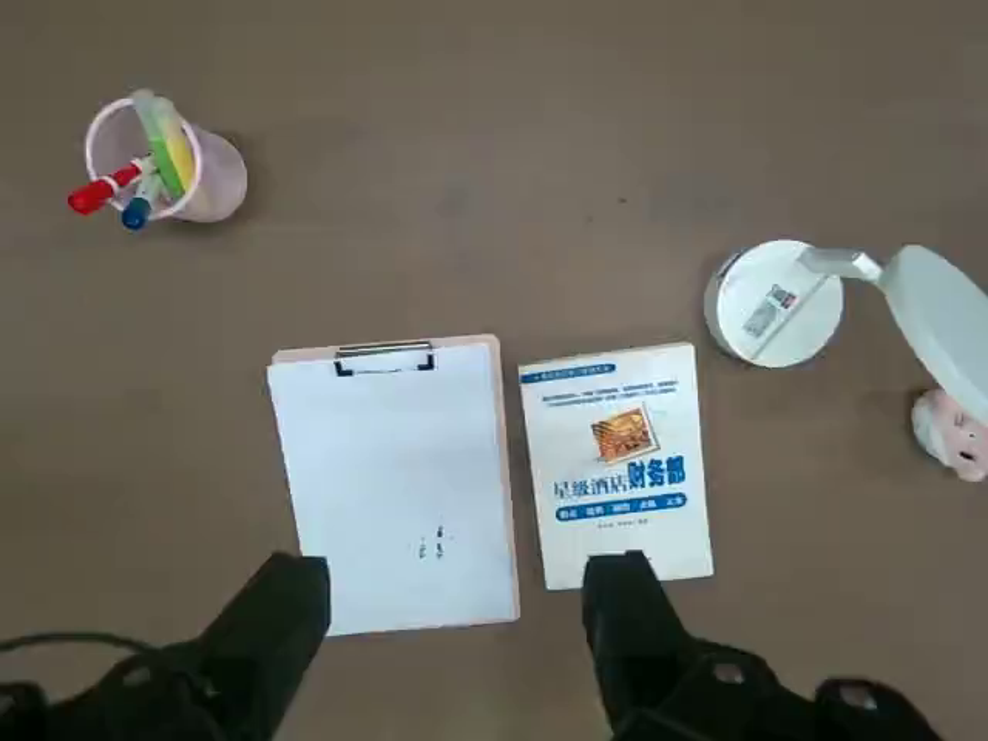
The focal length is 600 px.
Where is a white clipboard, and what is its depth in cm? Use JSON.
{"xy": [392, 433], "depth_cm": 59.5}
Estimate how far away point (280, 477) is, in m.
0.610
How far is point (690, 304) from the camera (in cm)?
57.8
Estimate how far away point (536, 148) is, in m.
0.550
